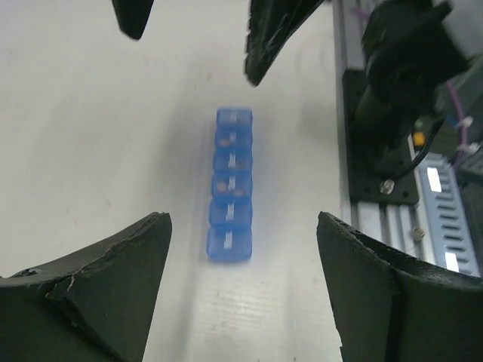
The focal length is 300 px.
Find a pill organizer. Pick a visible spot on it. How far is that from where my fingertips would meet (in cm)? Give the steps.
Where the fingertips would meet: at (242, 219), depth ≈ 14.9 cm
Pill organizer: at (229, 243), depth ≈ 25.8 cm
Ahead = object depth − fingertip depth = 25.8 − 14.9 = 10.9 cm
Right of the fingertips ≈ -1.1 cm
Down from the fingertips ≈ 3.4 cm
Distance = √(ahead² + right² + down²) = √(10.9² + (-1.1)² + 3.4²) = 11.5 cm
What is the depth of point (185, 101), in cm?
36.8
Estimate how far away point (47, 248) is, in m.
0.275
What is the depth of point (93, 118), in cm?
35.4
